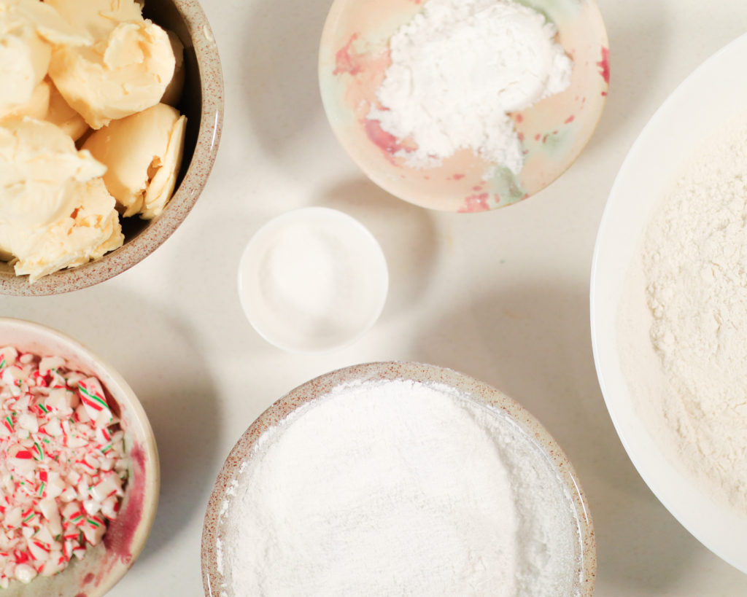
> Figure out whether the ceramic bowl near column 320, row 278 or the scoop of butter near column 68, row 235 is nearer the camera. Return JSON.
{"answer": "scoop of butter"}
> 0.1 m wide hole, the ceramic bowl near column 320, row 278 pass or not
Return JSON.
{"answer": true}
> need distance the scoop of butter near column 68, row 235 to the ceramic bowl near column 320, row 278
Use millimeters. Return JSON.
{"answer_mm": 112}
